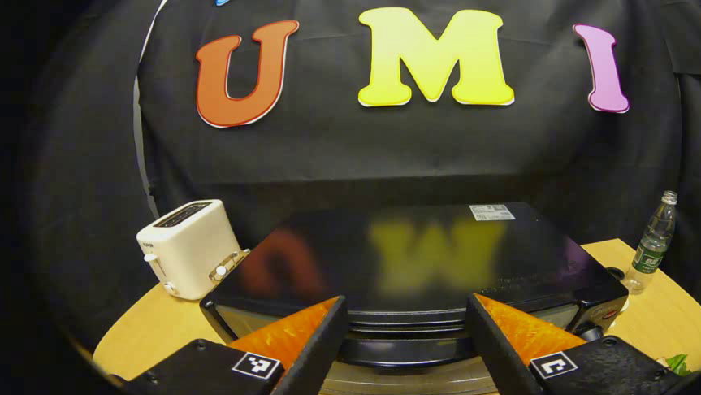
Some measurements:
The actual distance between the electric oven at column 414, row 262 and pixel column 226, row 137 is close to fifty-four centimetres.
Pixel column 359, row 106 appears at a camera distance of forty-eight centimetres.
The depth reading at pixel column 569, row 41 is thirty-three centimetres.
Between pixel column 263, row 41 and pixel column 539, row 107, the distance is sixty-three centimetres.
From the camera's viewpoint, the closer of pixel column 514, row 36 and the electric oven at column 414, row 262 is the electric oven at column 414, row 262.
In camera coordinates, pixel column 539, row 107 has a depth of thirty-nine centimetres.
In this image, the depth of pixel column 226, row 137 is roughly fifty-four centimetres.
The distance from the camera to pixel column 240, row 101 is fifty-two centimetres.
